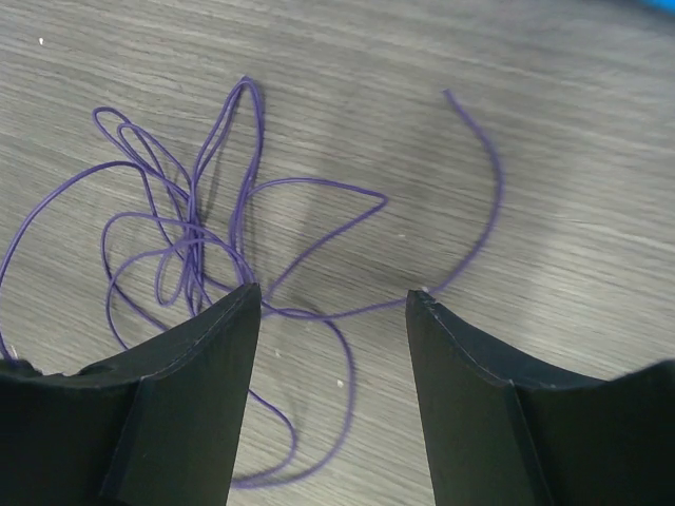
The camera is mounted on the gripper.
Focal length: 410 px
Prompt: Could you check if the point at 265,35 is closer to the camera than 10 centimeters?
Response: Nope

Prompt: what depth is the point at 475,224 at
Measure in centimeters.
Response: Maybe 17.9 centimeters.

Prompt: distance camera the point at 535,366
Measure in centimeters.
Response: The camera is 8.1 centimeters from the point at 535,366.

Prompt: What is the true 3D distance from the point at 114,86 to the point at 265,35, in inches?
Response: roughly 3.4 inches

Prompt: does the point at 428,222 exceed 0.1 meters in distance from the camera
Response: Yep

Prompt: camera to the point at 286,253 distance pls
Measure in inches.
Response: Somewhere near 7.9 inches.

